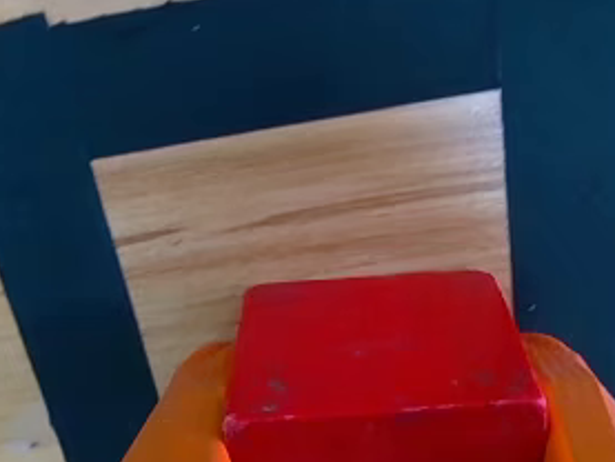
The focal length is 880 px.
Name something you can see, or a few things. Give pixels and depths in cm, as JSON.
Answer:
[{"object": "red cube", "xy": [385, 407], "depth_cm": 10.8}, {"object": "black tape square", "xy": [283, 58], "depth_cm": 12.9}]

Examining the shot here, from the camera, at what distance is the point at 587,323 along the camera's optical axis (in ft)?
0.476

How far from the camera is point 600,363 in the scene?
0.147 m

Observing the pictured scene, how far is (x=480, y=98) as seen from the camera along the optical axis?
13.2cm

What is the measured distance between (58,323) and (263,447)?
5.2 centimetres

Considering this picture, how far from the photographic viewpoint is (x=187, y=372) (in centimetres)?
12.8

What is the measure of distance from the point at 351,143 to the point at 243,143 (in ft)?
0.054

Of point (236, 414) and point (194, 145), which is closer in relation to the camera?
point (236, 414)

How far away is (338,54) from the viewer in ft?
0.424

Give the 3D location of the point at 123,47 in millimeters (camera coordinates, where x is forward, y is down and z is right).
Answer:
(129, -26, -26)

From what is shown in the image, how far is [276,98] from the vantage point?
13.2 centimetres

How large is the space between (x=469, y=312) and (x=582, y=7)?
46 mm

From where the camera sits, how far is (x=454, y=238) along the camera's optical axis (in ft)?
0.458

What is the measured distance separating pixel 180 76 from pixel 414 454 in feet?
0.208

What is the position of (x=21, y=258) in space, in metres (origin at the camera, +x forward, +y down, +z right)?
(0.141, 0.005, -0.046)

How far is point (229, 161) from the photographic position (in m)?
0.135
